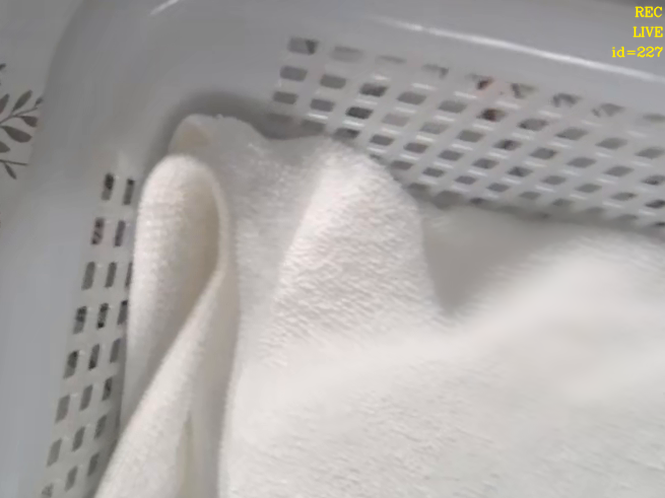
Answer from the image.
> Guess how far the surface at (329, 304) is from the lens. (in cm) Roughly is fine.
24 centimeters
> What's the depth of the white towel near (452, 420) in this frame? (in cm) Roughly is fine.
25 centimeters
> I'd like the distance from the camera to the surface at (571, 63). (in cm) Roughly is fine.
17 centimeters
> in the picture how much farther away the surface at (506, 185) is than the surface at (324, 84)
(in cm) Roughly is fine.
4 centimeters
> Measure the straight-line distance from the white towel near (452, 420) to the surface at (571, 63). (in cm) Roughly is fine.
12 centimeters
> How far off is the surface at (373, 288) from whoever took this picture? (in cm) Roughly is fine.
24 centimeters
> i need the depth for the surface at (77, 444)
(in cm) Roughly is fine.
17 centimeters
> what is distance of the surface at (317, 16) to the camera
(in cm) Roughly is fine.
16 centimeters
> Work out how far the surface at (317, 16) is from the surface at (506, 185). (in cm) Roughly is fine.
10 centimeters
